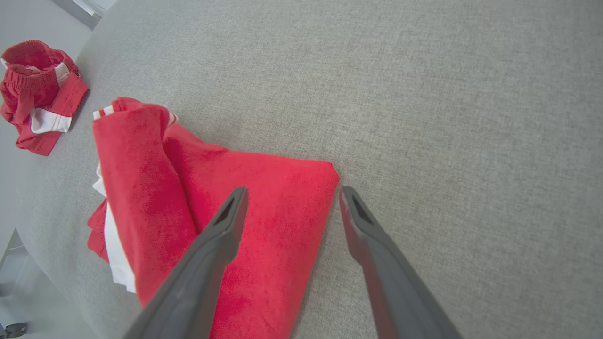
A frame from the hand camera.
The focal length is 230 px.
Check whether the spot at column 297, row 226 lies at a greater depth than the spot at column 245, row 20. No
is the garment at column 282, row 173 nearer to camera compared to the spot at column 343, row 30 Yes
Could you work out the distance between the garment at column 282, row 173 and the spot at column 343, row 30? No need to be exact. 13 centimetres
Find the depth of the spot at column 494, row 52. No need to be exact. 14 centimetres
